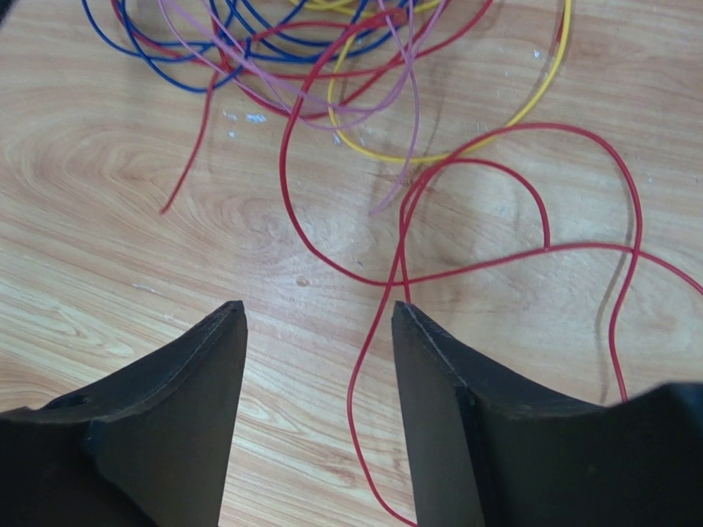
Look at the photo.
Operator: Please tell me the depth of the point at x=293, y=96 as seen from the camera. Use m. Reply in plain English.
Robot: The depth is 0.202 m.
Operator: What's nearer the camera in this picture, the point at x=107, y=398 or the point at x=603, y=176? Reply in plain English.
Robot: Closer: the point at x=107, y=398
Operator: From the camera, how far is the point at x=666, y=337 in m? Reply in plain English.
Robot: 0.190 m from the camera.
Operator: In this picture, how far from the camera is the point at x=72, y=415 in m? Reply in plain English.
Robot: Maybe 0.063 m.
